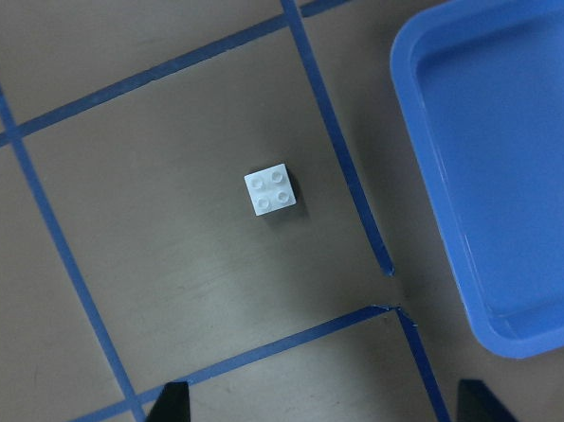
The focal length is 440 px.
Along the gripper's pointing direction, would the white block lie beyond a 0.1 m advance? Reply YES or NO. YES
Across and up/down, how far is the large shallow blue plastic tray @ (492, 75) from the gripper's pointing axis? right by 0.141 m, then up by 0.156 m
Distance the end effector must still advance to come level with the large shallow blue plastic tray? 0.190 m
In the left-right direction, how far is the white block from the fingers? left by 0.030 m
